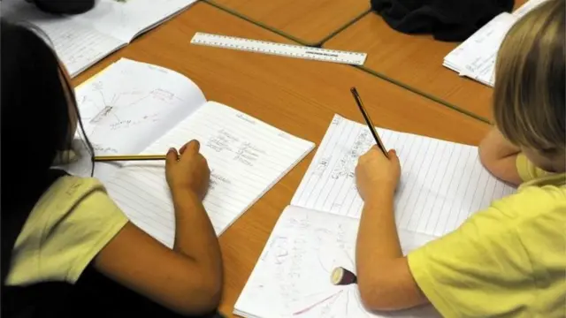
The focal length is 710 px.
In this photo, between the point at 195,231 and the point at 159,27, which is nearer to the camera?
the point at 195,231

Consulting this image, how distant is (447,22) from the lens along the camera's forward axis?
1.26 m

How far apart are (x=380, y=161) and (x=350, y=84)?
0.24 metres

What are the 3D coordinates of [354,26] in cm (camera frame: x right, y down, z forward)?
(13, -25, 132)

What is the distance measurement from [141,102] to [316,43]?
0.34 m

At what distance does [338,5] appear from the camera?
1382mm

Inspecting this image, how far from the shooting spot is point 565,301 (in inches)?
30.7

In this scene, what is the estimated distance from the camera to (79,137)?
1075 millimetres

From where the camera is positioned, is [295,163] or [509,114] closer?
[509,114]

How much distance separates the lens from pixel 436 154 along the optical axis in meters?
1.03

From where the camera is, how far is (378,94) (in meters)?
1.15

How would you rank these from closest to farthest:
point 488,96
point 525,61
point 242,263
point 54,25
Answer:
point 525,61 < point 242,263 < point 488,96 < point 54,25

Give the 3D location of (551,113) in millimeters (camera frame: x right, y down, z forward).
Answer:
(280, -47, 737)

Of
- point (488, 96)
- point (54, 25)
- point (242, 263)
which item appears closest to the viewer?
point (242, 263)

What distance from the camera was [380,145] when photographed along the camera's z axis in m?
1.02

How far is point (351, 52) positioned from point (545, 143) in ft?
1.76

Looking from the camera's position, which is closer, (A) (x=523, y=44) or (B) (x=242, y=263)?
(A) (x=523, y=44)

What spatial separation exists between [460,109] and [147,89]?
0.51 m

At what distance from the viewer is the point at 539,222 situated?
738 mm

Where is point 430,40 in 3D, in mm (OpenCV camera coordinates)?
(266, -215, 1280)

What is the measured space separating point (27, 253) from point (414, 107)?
628mm

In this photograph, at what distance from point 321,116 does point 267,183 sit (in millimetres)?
179

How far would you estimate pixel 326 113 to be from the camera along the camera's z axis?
3.67ft
